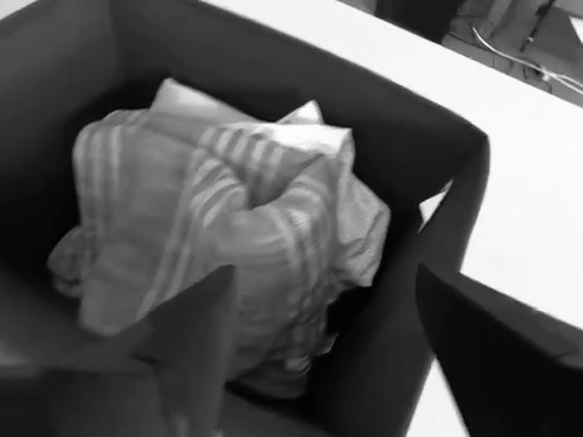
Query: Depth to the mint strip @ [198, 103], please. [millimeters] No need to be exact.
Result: ~385mm
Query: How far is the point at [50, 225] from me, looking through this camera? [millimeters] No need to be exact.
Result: ~418mm
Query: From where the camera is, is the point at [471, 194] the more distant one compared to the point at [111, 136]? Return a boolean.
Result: false
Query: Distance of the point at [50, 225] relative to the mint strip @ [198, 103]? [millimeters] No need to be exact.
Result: ~206mm
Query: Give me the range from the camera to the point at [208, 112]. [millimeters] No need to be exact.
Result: ~382mm
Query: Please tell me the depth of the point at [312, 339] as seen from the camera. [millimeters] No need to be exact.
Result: ~353mm
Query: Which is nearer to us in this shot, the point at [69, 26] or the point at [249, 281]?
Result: the point at [249, 281]
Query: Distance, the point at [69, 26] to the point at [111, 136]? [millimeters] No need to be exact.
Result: ~111mm
